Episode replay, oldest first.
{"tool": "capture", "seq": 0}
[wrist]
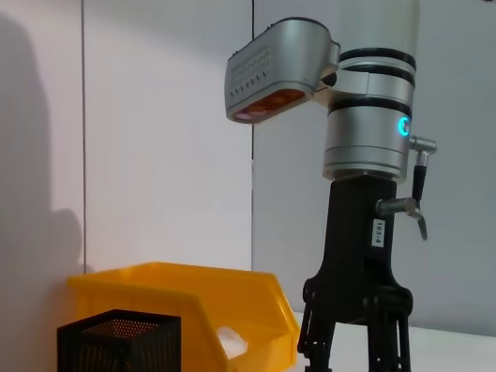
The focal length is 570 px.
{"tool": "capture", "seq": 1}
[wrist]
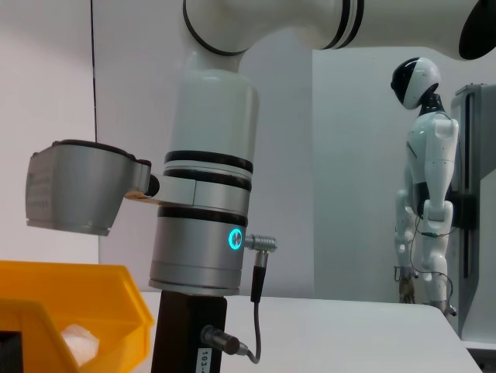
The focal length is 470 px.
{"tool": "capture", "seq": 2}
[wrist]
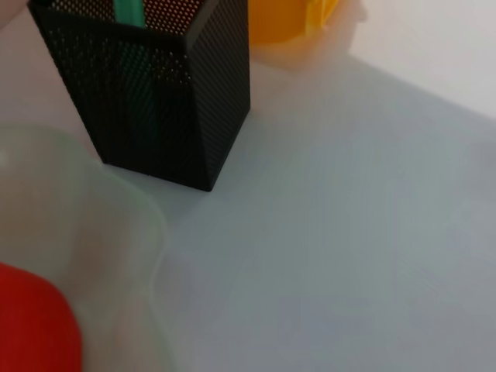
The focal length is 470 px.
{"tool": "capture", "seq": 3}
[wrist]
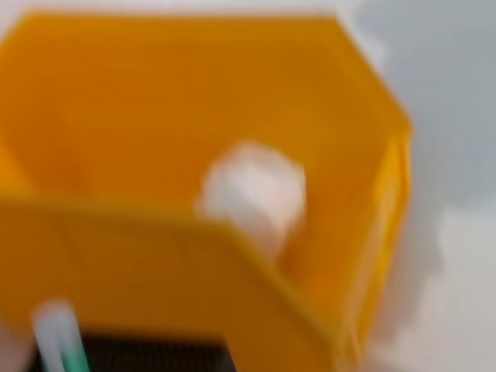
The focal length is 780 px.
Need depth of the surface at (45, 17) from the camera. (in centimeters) 40.4 centimeters
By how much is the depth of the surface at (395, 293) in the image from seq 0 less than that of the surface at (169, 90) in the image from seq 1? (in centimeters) 47.7 centimeters
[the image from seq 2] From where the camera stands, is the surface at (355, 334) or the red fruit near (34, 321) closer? the red fruit near (34, 321)
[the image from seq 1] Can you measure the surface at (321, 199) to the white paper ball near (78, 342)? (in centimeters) 232.7 centimeters
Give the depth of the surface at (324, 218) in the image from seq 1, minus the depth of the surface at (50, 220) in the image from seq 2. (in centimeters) 249.9 centimeters
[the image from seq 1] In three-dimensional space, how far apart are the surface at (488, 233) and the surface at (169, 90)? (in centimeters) 154.1 centimeters
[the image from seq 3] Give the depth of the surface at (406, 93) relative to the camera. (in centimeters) 47.9 centimeters
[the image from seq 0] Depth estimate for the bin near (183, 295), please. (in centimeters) 52.4 centimeters
